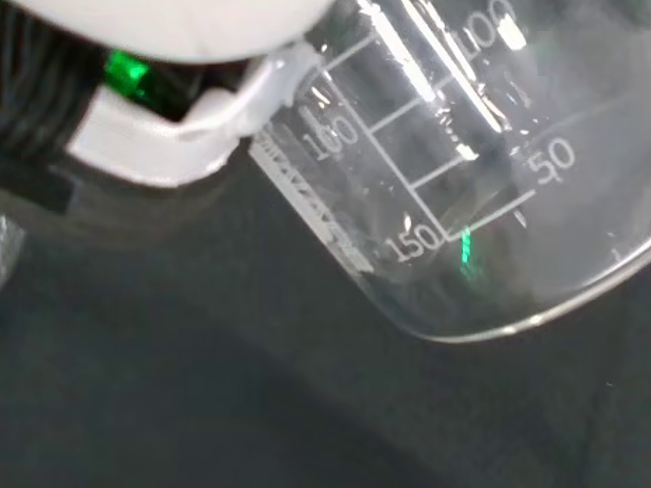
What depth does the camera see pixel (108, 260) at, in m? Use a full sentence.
From the viewpoint of this photo, pixel (108, 260) is 0.268 meters away.
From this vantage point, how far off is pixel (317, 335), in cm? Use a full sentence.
The camera is separated from pixel (317, 335) by 28.9 centimeters.
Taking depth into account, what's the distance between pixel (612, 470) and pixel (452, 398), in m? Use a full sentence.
The real-world distance between pixel (612, 470) and pixel (452, 398) is approximately 0.073 meters.
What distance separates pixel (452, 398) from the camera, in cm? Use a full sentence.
From the viewpoint of this photo, pixel (452, 398) is 30.3 centimeters away.
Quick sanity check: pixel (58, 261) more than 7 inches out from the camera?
Yes
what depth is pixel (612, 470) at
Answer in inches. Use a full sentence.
In this image, the depth of pixel (612, 470) is roughly 12.6 inches.
